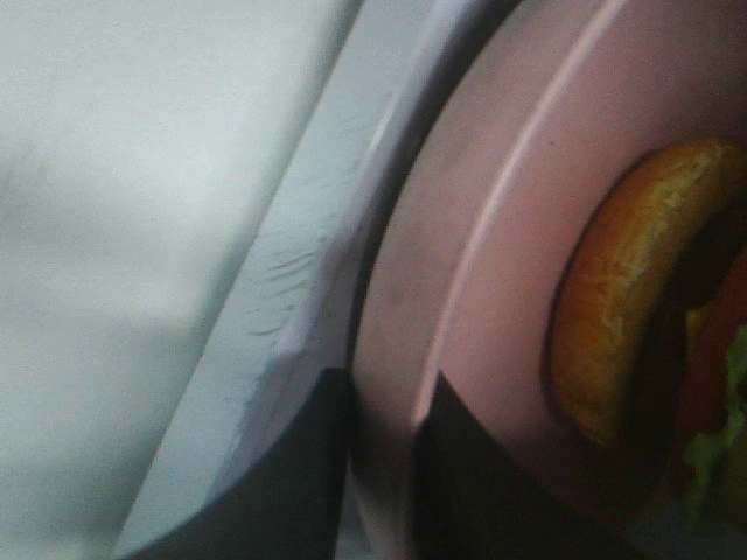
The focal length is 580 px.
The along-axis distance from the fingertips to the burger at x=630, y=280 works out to 5.3 cm.
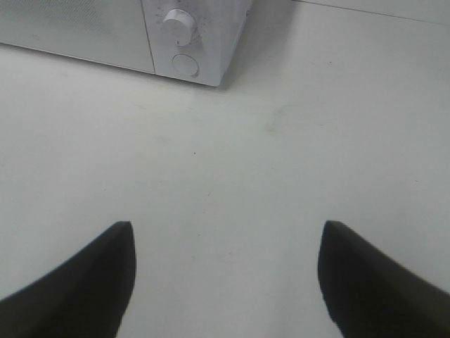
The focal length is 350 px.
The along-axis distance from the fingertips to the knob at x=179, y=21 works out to 31.1 cm.
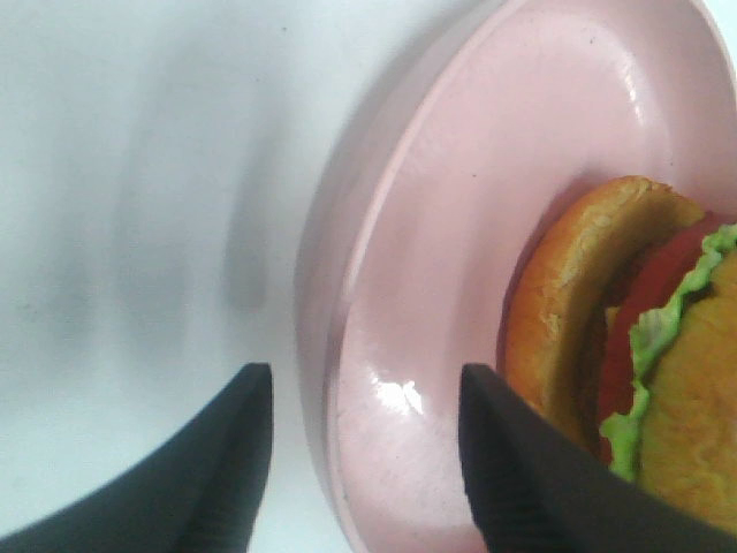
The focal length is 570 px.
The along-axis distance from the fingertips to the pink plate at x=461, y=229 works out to 6.9 cm.
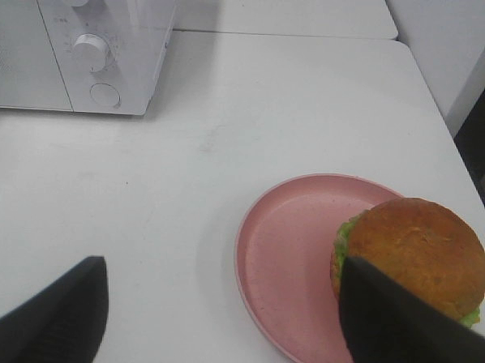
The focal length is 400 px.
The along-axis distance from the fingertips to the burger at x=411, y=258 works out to 13.3 cm.
